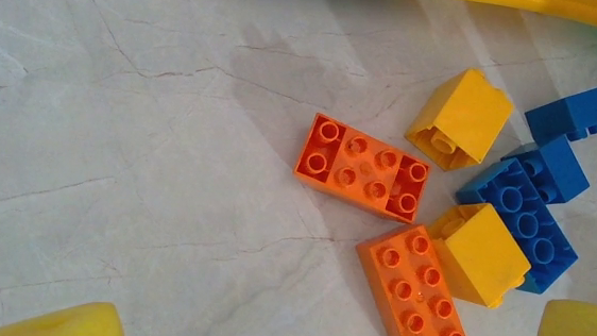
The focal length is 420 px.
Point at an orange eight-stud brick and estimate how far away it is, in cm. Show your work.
Pixel: (412, 298)
Edges: (379, 312), (447, 287)
Size in the image = sqrt((447 - 379)**2 + (312 - 287)**2) = 72 px
Physical size ~ 3.5 cm
Depth = focal length * physical size / size in the image = 420 * 3.5 / 72 = 20.4 cm
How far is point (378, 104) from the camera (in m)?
0.23
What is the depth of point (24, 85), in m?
0.18
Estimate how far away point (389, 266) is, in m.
0.19
